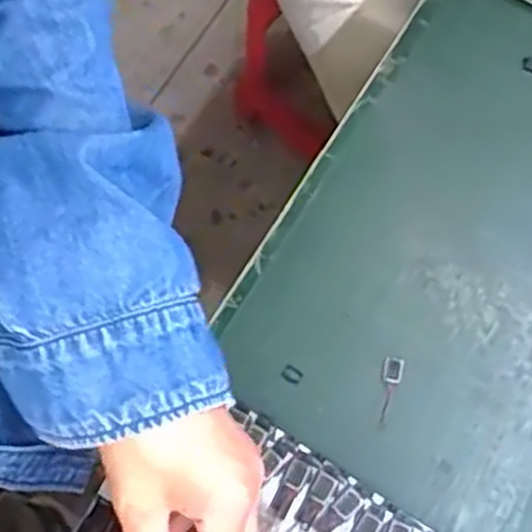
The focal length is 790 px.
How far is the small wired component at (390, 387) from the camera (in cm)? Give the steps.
Edge pixels: (395, 357), (381, 427)
Actual span ~ 4.9 cm
Span in the image = sqrt((395 - 381)**2 + (427 - 357)**2) = 71 px
Distance from the camera = focal length * actual span / span in the image = 790 * 4.9 / 71 = 54.5 cm
